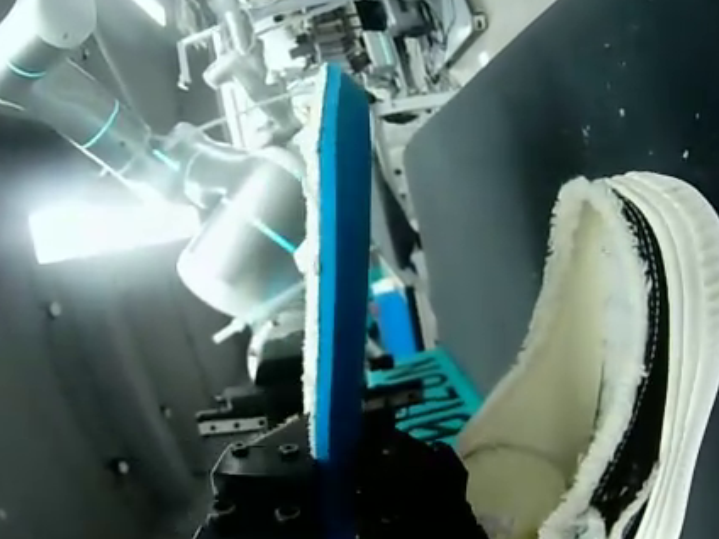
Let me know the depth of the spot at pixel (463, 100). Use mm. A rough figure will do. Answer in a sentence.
From the viewpoint of this photo, the spot at pixel (463, 100) is 300 millimeters away.
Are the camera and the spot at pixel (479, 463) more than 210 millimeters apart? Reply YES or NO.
NO.
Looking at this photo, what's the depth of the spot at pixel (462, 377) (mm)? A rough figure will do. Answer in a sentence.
The estimated depth of the spot at pixel (462, 377) from the camera is 555 millimeters.
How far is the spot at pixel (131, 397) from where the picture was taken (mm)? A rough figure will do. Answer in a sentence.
The distance from the camera to the spot at pixel (131, 397) comes out to 2666 millimeters.
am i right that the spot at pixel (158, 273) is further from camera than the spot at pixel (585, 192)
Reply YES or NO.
YES.
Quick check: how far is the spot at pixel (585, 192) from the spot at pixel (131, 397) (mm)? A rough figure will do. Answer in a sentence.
distance from the spot at pixel (585, 192) to the spot at pixel (131, 397) is roughly 3563 millimeters
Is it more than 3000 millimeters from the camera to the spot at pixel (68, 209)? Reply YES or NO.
NO.
